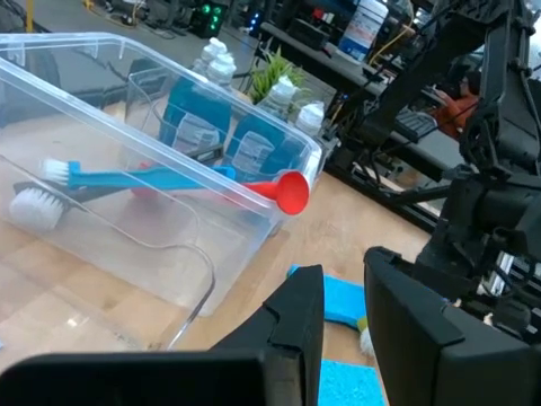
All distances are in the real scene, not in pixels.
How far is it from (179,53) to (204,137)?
13.580 ft

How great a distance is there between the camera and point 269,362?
1.49 inches

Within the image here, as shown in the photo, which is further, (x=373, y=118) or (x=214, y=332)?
(x=373, y=118)

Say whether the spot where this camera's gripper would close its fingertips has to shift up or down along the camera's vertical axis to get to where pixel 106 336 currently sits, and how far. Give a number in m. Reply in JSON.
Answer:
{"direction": "down", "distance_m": 0.083}

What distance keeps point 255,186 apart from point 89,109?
12.1 centimetres

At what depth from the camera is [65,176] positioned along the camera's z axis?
0.961 ft

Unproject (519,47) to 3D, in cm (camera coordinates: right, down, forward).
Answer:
(29.2, -18.3, 40.1)

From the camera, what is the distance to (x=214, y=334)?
1.090 ft

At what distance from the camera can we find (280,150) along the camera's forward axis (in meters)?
0.435

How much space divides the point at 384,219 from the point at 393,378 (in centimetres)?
65.8

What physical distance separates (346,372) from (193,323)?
14.9 cm

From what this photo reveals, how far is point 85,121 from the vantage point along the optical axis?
25.4 centimetres

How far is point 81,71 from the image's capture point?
1.204 ft

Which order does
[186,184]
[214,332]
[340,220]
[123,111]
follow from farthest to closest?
[340,220]
[123,111]
[214,332]
[186,184]

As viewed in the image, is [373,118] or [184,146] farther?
[373,118]

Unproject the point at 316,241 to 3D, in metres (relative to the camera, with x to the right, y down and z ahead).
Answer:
(0.068, 0.057, 0.530)

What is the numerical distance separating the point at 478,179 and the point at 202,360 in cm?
39.0

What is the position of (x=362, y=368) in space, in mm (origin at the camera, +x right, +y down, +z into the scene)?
(90, 162, 347)

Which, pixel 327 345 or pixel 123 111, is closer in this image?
pixel 327 345

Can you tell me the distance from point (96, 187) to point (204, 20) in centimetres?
557.0

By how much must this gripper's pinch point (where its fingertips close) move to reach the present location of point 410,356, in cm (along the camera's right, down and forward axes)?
(0.6, 0.9, -4.1)

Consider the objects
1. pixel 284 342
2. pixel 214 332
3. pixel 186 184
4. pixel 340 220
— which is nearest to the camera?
pixel 284 342

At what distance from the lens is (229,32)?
557.7 centimetres

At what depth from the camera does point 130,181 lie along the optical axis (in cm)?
27.9

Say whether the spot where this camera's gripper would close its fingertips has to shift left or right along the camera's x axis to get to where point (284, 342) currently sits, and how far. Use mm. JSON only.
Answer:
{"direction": "left", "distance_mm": 18}

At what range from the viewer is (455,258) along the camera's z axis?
1.157 feet

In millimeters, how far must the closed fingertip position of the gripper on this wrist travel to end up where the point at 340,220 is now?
520
